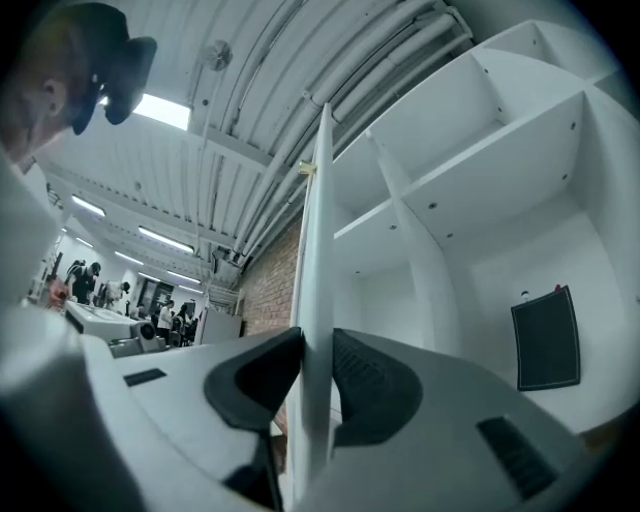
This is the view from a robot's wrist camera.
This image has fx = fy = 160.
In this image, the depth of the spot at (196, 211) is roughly 197.8 centimeters.
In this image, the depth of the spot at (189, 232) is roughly 231.9 centimeters.
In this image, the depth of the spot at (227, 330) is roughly 180.1 centimeters.
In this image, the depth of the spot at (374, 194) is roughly 58.4 centimeters.
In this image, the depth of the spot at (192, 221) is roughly 232.4 centimeters.
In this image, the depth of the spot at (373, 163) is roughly 46.7 centimeters.
